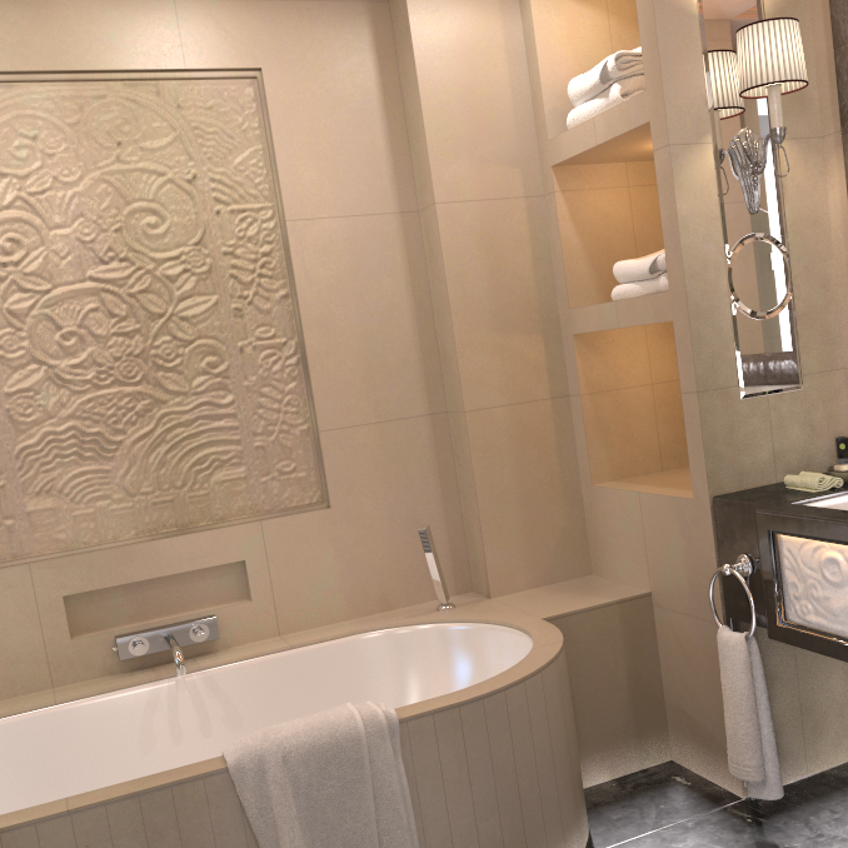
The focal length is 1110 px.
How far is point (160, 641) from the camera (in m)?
3.087
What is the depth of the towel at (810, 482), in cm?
289.5
